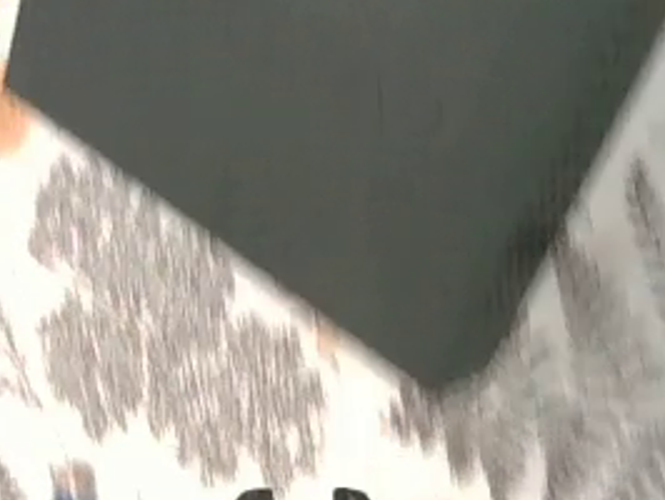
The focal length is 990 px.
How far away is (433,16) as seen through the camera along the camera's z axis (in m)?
0.199

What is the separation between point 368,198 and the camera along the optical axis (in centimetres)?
21.2

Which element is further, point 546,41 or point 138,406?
point 138,406

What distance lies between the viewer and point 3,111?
0.323 m

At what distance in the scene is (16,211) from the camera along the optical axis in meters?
0.326

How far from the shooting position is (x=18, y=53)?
0.276 m

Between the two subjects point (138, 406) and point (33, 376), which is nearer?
point (138, 406)

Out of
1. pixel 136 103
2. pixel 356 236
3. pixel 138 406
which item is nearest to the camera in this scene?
pixel 356 236

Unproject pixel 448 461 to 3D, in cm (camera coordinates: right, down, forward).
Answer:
(2.8, 5.1, 23.4)

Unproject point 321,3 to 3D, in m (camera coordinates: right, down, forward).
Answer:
(-0.002, -0.051, 0.214)

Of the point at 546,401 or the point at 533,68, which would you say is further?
the point at 546,401

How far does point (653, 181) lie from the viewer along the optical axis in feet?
0.660

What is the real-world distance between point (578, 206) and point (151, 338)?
139 millimetres

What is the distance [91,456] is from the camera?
31.5 cm

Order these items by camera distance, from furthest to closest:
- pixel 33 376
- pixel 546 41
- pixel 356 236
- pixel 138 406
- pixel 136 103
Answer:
1. pixel 33 376
2. pixel 138 406
3. pixel 136 103
4. pixel 356 236
5. pixel 546 41

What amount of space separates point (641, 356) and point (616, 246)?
0.023 meters

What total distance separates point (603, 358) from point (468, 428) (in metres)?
0.038

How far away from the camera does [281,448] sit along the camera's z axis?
0.266 m

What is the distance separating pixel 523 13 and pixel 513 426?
9.0 centimetres

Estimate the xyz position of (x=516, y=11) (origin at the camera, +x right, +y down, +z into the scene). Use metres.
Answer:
(0.034, -0.043, 0.189)

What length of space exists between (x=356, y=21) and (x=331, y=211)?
0.039 m

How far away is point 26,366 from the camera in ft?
1.088

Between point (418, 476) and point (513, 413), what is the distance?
32mm
